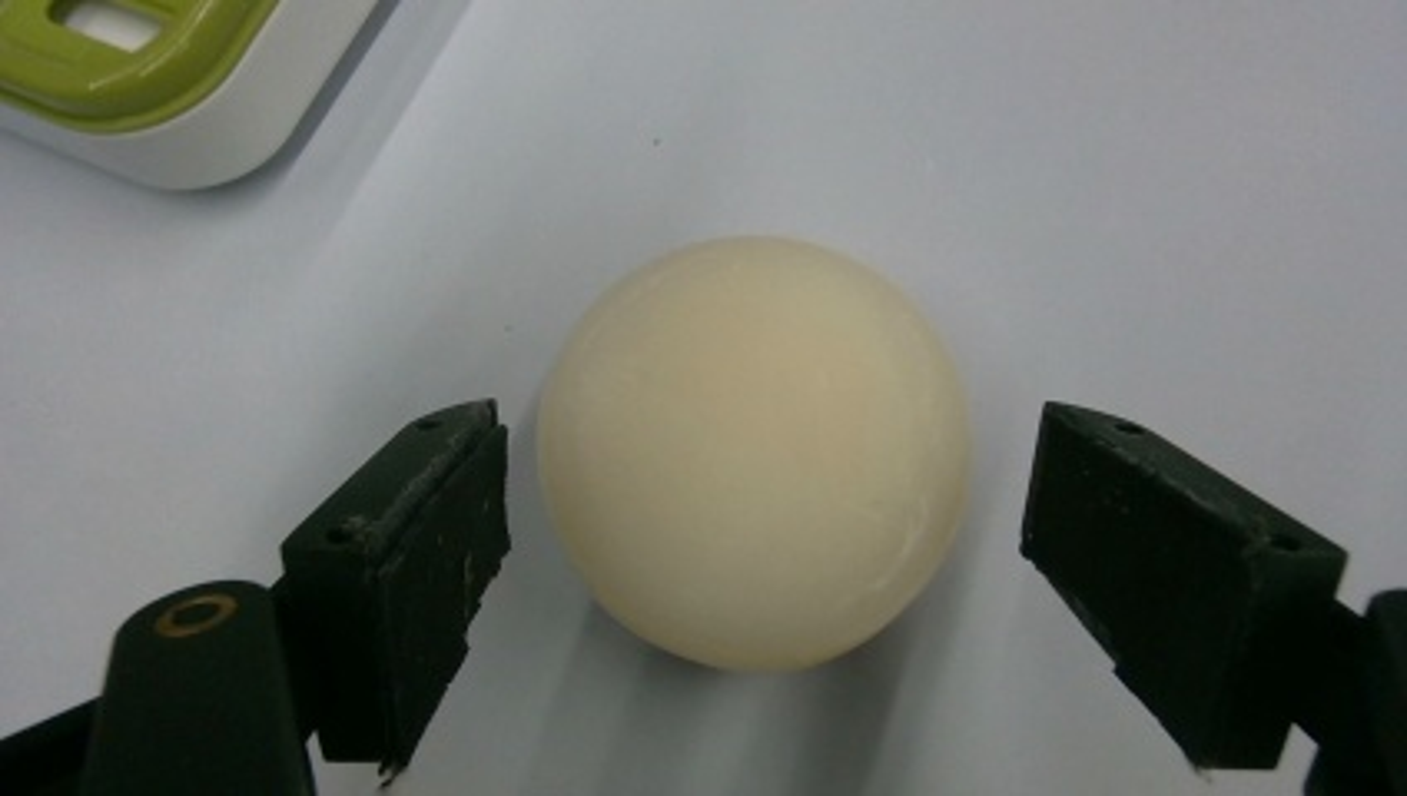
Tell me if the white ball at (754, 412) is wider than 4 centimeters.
yes

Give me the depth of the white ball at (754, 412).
105 millimeters

